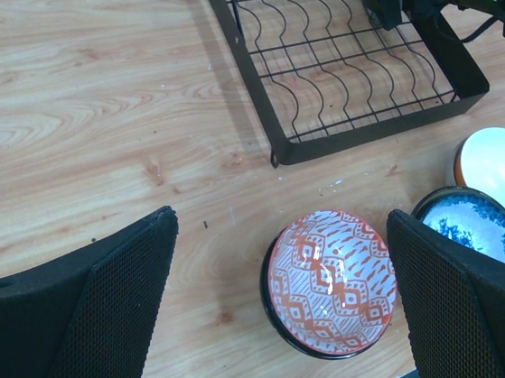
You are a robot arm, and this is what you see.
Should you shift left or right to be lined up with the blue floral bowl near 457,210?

Right.

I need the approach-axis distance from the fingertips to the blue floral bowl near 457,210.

About 129 millimetres.

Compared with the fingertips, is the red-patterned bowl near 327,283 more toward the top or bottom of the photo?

Bottom.

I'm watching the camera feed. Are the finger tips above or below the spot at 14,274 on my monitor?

Above.

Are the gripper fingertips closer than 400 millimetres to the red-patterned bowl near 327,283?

Yes.

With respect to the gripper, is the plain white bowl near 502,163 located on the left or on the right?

Right.

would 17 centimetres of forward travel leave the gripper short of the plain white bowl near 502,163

Yes.

